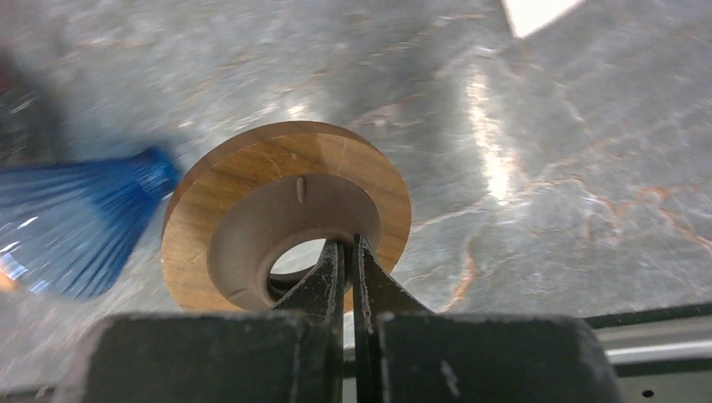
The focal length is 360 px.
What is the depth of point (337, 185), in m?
0.132
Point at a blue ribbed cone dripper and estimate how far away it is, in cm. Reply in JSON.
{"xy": [77, 207], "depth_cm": 20.0}
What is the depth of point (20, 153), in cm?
26.0
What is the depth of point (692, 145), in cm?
17.7
